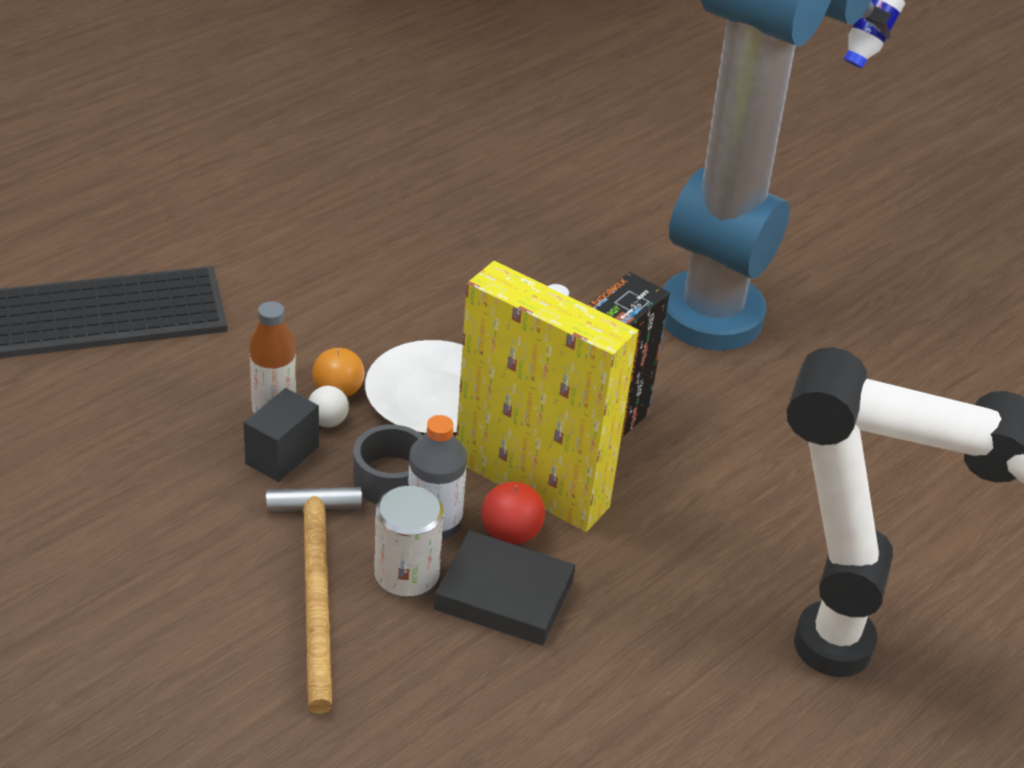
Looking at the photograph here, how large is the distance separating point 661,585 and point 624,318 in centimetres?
31.4

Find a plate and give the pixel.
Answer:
(416, 383)

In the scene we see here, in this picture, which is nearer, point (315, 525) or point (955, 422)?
point (955, 422)

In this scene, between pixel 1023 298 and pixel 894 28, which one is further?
pixel 894 28

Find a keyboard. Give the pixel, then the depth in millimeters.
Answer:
[109,311], 2151 millimeters

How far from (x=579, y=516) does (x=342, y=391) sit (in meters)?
0.348

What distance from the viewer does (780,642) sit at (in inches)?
72.27

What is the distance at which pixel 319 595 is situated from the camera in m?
1.804

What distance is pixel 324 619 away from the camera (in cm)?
178.2

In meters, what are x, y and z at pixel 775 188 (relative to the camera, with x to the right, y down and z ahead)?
(0.403, -0.299, 2.510)

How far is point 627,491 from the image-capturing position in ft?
6.550

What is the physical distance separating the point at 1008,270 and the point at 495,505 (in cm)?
95.5

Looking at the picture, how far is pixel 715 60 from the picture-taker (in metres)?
2.785

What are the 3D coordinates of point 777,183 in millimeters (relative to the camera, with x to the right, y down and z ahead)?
(408, -308, 2521)

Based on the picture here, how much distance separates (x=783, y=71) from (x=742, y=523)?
1.778 feet

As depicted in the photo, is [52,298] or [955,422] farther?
[52,298]

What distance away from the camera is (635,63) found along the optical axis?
275.9cm

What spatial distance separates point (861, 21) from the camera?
2.300 metres

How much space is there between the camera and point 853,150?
2.606 m
